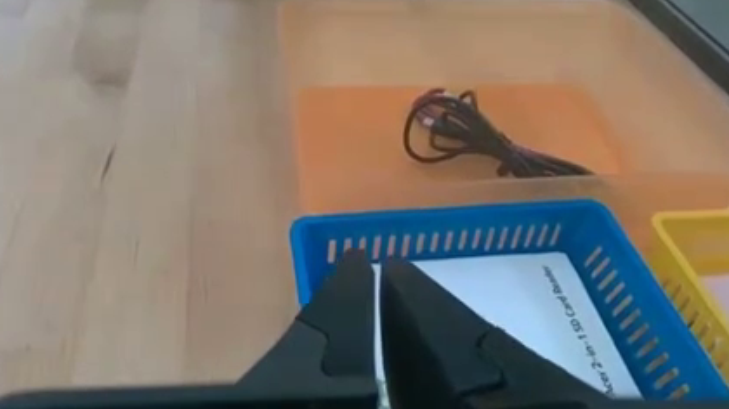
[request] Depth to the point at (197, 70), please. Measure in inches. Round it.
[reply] The depth is 16 in.
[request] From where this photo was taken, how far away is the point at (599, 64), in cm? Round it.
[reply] Looks like 43 cm.
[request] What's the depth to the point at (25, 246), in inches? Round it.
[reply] 11 in from the camera.
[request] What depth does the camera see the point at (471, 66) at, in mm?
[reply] Depth: 434 mm.
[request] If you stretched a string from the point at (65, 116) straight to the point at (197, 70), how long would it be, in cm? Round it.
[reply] 10 cm
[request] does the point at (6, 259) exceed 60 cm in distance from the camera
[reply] no
